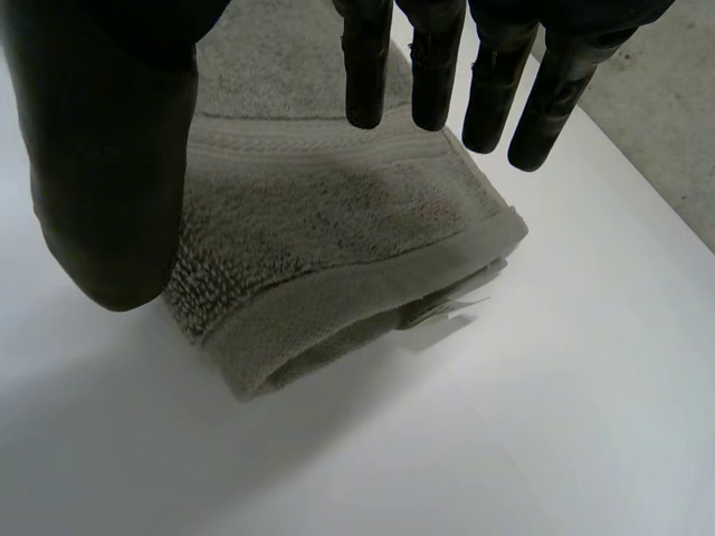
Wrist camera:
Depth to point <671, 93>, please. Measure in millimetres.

542 mm.

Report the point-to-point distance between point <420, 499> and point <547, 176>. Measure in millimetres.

292 mm.

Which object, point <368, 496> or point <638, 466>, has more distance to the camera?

Point <638, 466>.

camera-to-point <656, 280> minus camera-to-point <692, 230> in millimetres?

-179 mm.

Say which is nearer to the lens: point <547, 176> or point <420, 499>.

Point <420, 499>.

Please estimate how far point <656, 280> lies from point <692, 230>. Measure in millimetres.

254 mm.

